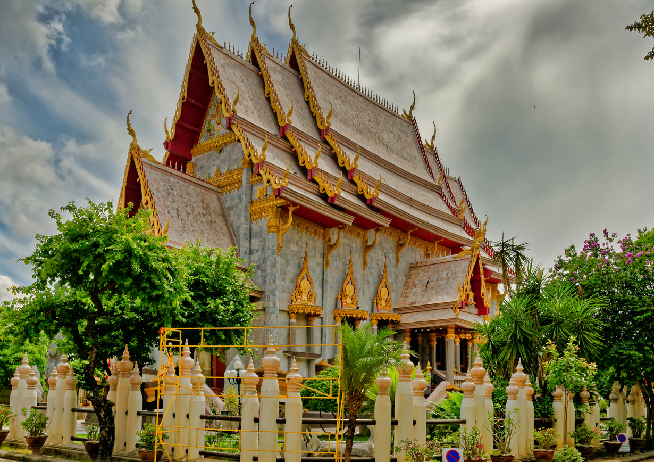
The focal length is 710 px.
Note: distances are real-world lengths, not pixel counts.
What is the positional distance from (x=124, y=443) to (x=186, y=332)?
12.5ft

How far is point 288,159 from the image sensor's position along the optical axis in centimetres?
2602

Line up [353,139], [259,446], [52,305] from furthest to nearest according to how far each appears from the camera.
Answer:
[353,139] > [52,305] > [259,446]

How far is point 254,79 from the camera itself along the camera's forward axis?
28176 millimetres

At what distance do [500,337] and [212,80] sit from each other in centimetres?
1391

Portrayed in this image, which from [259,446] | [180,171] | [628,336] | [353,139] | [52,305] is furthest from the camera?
[353,139]

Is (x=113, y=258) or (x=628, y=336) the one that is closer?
(x=113, y=258)

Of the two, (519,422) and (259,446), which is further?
(519,422)

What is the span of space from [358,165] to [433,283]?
5.71 metres

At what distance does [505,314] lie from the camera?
17932mm

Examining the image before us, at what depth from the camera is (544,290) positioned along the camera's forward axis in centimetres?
1968

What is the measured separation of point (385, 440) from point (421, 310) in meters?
16.1

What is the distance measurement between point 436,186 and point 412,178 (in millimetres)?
2094

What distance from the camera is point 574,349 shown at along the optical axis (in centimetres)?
1677

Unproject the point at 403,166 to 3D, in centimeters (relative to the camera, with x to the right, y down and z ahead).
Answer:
(357, -300, 3313)

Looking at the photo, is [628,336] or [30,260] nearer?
[30,260]

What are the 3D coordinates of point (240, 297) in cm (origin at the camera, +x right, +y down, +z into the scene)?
(-217, 166, 1782)

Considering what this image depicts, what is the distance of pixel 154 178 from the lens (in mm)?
22705

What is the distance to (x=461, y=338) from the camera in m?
27.7

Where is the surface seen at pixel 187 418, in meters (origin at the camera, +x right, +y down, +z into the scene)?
(-2.39, 3.21, 12.22)

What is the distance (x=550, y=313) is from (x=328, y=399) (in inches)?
244

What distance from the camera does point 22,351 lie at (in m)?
31.5

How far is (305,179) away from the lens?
25.5 meters
